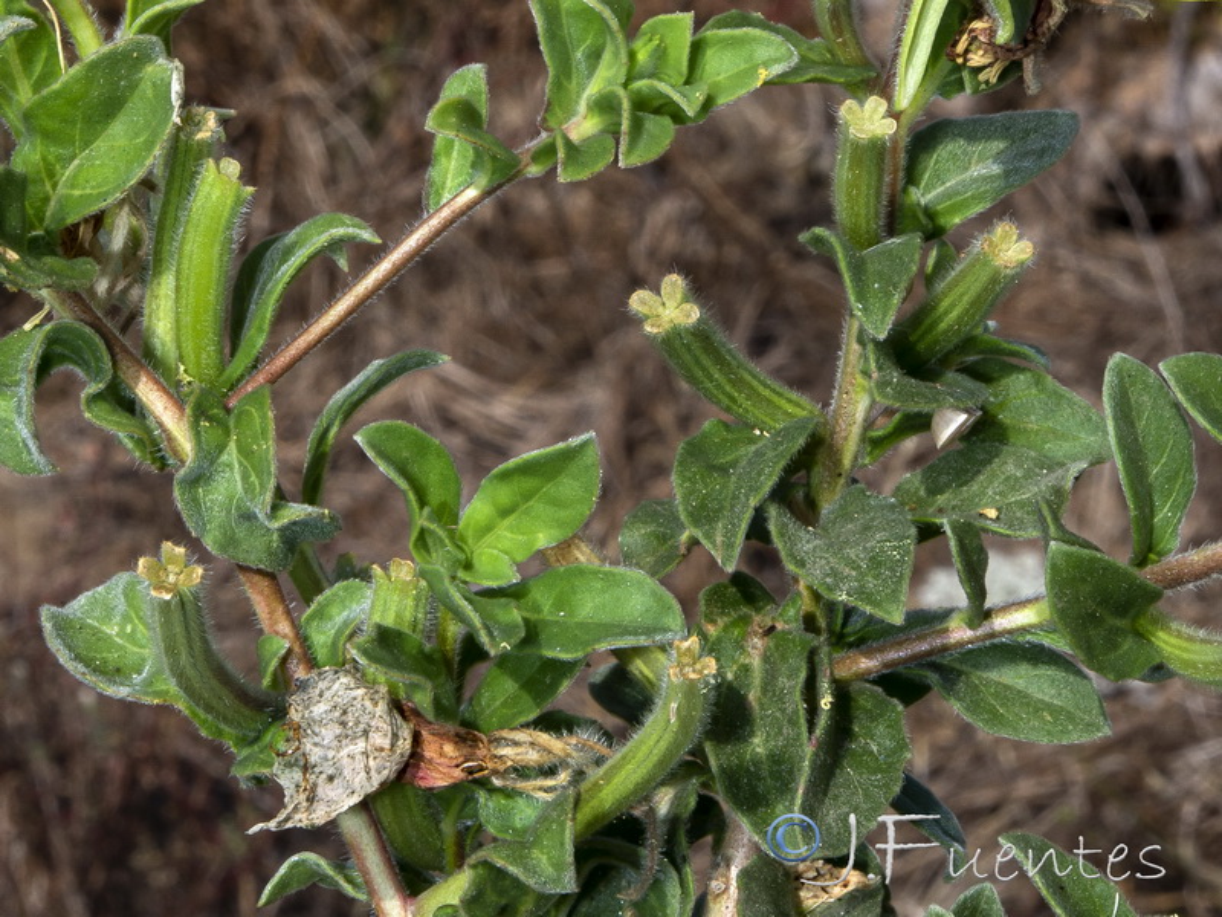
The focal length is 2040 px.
the elongated seed capsule at (208, 268) length estimate: 2.7 centimetres
depth to the hairy stem at (370, 285): 25.3 centimetres
depth to the elongated seed capsule at (208, 268): 24.6 centimetres
estimated width of the elongated seed capsule at (208, 268): 0.6 centimetres
